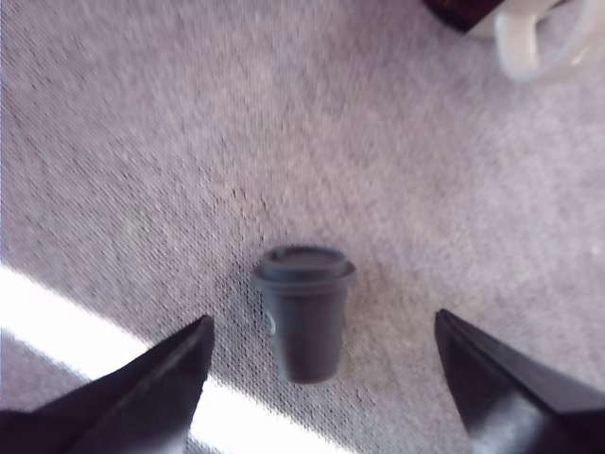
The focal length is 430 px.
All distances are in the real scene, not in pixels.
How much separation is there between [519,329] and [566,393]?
0.128 meters

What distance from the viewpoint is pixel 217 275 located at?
185mm

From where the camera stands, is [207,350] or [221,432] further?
[221,432]

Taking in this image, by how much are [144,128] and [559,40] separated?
0.199 m

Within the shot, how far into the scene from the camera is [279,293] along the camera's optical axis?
163 mm

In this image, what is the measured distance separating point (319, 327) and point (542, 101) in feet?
0.494

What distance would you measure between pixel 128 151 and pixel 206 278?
0.063 meters

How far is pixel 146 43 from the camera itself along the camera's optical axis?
185 millimetres

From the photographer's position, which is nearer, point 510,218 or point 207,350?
point 207,350

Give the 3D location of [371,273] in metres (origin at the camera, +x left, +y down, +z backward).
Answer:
(-0.029, 0.022, -0.191)

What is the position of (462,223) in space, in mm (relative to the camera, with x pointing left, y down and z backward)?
(-72, -1, -197)

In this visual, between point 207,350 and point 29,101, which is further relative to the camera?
point 29,101

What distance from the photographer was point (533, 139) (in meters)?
0.203

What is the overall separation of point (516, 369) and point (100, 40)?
0.640 feet

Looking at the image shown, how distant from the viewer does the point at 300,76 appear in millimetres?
191

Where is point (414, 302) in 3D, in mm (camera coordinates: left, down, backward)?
(-49, 35, -193)

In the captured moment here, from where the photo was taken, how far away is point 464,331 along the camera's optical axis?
0.367ft

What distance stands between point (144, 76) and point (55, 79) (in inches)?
1.44

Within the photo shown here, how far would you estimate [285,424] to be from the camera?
185 mm

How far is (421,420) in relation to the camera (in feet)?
0.629

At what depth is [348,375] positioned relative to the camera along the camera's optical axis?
0.188 m
